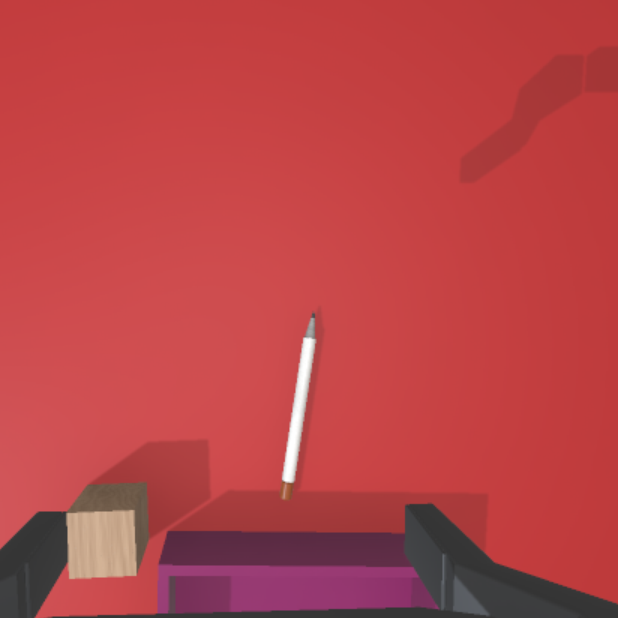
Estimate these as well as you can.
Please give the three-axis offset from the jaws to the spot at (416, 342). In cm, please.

The three-part move needed to put the fingertips on the spot at (416, 342) is 10.6 cm right, 2.5 cm up and 15.5 cm forward.

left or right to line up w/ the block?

To center on the block, the arm must translate left.

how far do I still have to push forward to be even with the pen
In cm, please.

The along-axis distance from the fingertips to the pen works out to 14.6 cm.

